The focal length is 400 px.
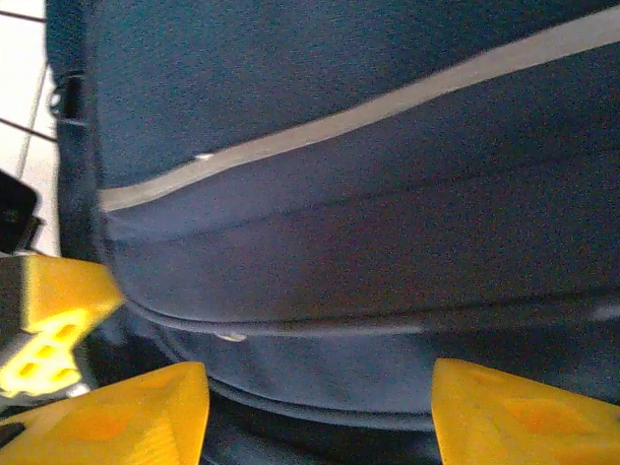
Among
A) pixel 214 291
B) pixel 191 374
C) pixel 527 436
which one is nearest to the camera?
pixel 527 436

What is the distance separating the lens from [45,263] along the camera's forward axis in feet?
0.546

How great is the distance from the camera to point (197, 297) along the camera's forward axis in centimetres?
13.9

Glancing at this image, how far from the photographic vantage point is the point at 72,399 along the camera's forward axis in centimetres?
7.2

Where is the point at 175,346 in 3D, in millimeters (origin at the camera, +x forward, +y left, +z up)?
(163, 55, -47)

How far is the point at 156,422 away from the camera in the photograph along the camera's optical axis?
0.065m

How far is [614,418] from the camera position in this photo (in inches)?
2.46

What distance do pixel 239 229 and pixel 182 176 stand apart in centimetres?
2.9

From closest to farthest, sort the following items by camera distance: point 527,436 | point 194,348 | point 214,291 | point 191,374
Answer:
point 527,436, point 191,374, point 214,291, point 194,348

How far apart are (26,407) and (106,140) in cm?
12.6

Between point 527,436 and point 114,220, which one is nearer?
point 527,436

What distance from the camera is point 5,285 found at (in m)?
0.161

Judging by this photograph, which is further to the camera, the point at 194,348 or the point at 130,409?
the point at 194,348

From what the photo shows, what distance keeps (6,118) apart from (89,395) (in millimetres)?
427

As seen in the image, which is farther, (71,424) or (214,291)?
(214,291)

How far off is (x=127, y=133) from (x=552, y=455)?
0.159 metres

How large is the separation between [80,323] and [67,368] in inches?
1.07

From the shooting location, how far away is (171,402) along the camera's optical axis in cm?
7.2

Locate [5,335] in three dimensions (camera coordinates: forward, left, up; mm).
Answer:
(152, 117, -40)

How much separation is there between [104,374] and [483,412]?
0.174m

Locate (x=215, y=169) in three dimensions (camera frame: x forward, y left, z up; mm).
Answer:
(131, 31, 21)

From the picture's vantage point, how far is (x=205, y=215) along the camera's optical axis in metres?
0.137

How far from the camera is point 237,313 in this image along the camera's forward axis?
0.129 meters
